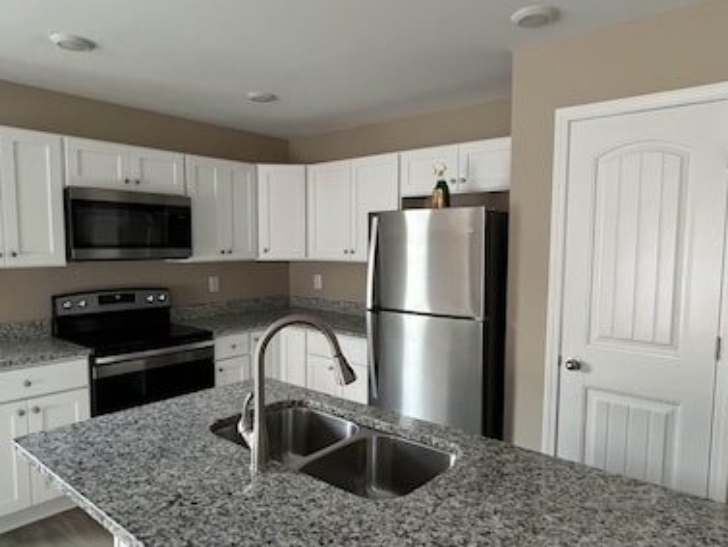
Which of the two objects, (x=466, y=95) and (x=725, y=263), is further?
(x=466, y=95)

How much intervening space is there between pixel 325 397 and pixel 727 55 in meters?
2.07

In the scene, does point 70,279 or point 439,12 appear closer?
point 439,12

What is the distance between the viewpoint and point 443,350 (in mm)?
2714

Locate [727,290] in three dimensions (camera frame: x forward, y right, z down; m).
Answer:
(1.98, 1.45, 0.07)

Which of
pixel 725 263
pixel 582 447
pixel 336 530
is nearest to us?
pixel 336 530

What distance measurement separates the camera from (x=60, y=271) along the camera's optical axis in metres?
3.31

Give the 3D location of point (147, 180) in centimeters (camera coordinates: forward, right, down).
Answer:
(342, -146, -62)

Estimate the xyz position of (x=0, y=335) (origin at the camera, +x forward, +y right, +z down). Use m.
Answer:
(3.05, -2.18, 0.37)

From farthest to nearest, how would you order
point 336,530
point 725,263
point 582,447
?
point 582,447 → point 725,263 → point 336,530

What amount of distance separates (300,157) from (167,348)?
2.36 meters

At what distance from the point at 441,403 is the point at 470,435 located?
120 cm

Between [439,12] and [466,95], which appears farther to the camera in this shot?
[466,95]

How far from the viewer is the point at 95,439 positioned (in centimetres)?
152

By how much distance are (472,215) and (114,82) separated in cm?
233

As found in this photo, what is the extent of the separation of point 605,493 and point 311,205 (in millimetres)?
3305

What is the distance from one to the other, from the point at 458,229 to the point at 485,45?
3.03 ft

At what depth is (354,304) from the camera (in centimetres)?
439

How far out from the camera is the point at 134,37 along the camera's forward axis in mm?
2449

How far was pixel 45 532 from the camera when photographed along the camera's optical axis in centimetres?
270

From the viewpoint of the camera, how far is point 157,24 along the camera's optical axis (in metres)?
2.31

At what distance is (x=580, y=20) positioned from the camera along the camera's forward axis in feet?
7.23

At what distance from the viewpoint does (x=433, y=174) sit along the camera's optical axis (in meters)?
3.40
